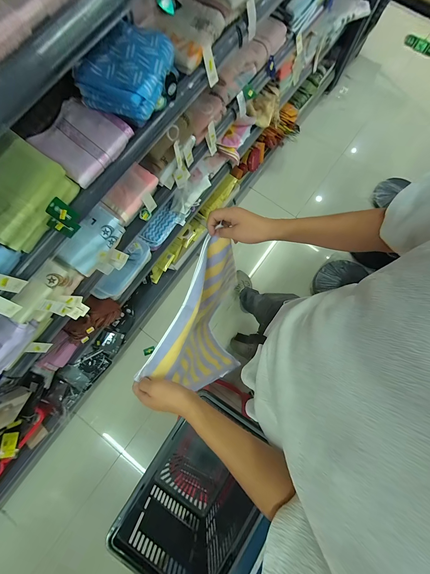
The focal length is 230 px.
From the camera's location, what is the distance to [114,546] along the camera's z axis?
24.65 inches

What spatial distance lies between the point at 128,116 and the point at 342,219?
539 mm

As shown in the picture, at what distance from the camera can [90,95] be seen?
1.679 ft

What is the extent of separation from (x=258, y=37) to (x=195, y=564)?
5.980 feet

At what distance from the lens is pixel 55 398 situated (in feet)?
3.923

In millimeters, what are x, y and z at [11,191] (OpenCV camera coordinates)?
(-395, -185, 437)

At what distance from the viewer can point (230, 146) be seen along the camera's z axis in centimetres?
112.8

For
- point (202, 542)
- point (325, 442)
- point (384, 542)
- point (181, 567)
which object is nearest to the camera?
point (384, 542)

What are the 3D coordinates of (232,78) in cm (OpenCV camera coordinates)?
(6.3, -76.9, 83.1)

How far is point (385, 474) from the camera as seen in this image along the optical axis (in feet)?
0.555

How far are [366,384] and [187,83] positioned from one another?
0.812 meters

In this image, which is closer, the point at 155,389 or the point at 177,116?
the point at 155,389

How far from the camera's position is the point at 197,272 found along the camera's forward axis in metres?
0.472

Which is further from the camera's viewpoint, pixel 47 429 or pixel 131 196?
pixel 47 429

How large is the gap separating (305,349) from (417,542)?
8.15 inches

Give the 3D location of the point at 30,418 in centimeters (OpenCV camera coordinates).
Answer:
(-95.8, 68.4, 116.9)

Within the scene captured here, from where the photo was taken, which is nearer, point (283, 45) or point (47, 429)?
point (283, 45)

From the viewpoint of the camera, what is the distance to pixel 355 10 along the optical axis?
133.9cm

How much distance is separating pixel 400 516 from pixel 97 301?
1035mm

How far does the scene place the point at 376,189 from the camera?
1681 mm

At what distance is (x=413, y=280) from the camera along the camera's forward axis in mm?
234

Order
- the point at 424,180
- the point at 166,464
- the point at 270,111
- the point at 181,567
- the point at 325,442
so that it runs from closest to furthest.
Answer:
the point at 325,442, the point at 424,180, the point at 181,567, the point at 166,464, the point at 270,111

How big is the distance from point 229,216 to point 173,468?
988 mm
